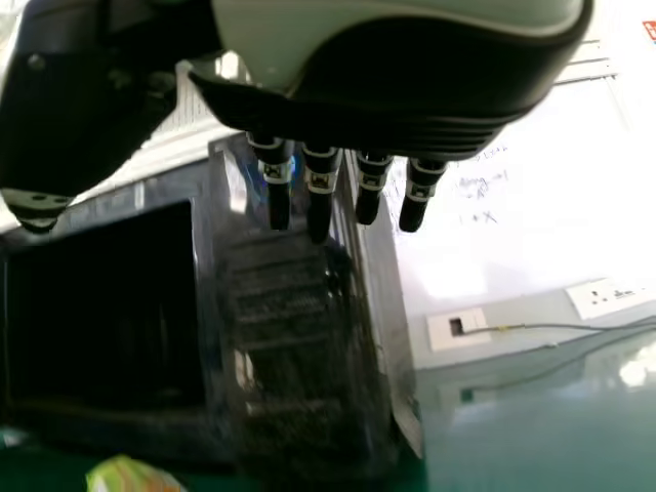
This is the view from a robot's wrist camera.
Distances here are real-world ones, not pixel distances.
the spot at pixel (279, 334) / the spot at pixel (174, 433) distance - 14cm
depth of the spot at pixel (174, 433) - 26cm
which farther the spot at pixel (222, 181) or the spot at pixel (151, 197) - the spot at pixel (151, 197)
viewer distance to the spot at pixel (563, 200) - 75cm
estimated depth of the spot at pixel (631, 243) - 69cm
